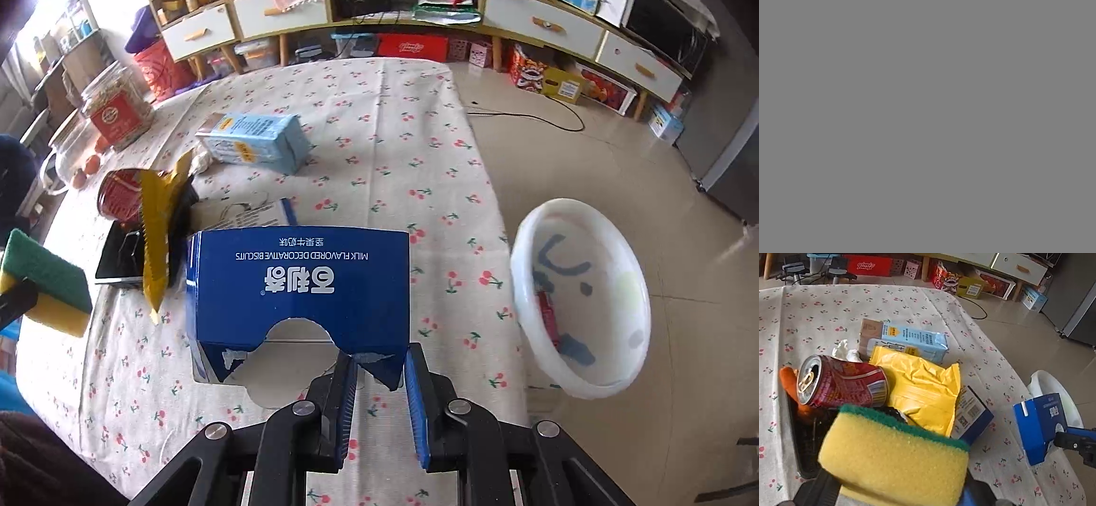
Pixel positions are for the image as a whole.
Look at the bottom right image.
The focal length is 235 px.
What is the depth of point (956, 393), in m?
0.204
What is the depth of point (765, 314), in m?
0.330
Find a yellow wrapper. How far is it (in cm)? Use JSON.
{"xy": [923, 388], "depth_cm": 22.7}
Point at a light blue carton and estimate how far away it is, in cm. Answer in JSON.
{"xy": [911, 340], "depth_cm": 29.4}
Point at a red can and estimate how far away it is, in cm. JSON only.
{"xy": [842, 386], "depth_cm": 21.0}
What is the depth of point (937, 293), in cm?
49.6
